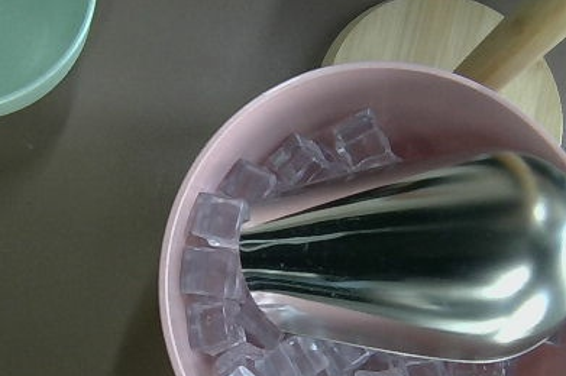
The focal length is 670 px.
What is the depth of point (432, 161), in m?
0.293
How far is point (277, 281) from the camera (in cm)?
28.2
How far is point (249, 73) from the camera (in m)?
0.387
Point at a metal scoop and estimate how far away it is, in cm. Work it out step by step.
Location: (466, 261)
Edges: (459, 163), (495, 359)
Size in the image = √((495 − 459)² + (359 − 163)²) = 199 px
True size ≈ 8.4 cm
Distance from the camera = focal length × true size ÷ size in the image = 670 × 8.4 ÷ 199 = 28.3 cm
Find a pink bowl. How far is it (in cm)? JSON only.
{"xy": [434, 113], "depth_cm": 31.8}
